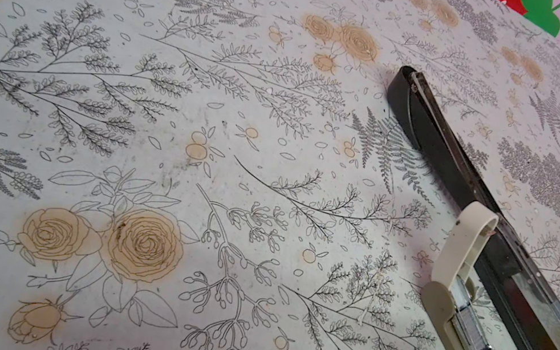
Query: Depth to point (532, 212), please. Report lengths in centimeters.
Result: 35.3 centimeters
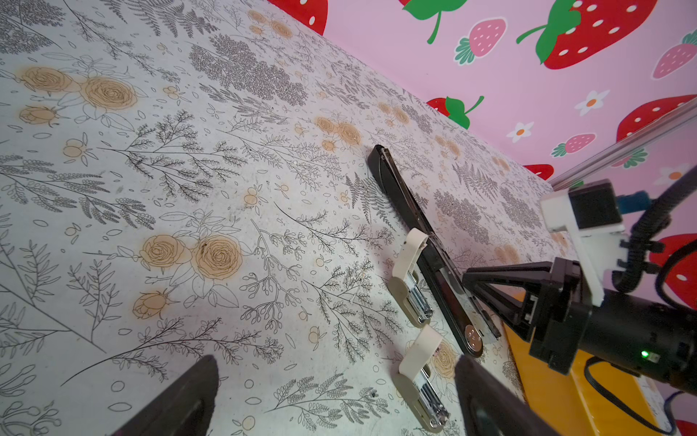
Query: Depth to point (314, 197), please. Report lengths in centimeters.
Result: 29.5 centimeters
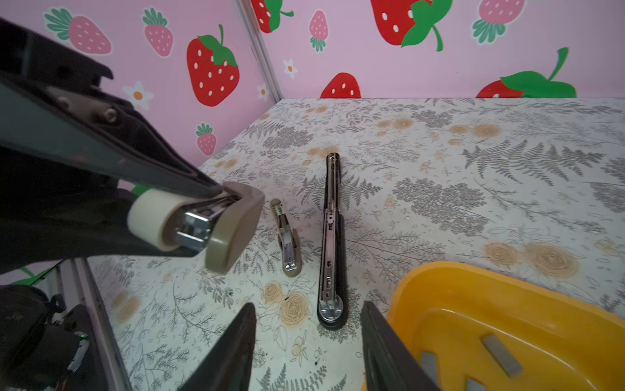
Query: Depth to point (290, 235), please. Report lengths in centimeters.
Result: 33.6 centimeters
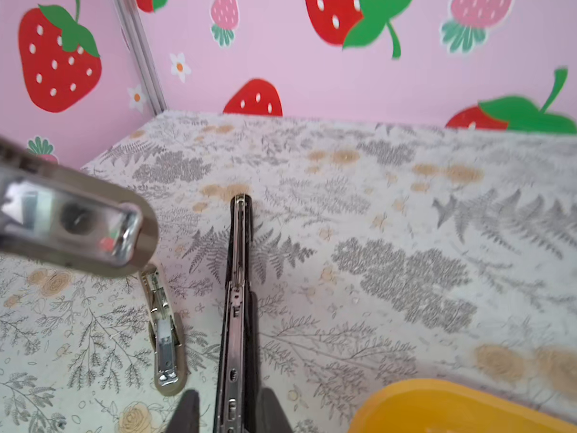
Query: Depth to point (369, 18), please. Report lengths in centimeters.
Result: 53.1 centimeters
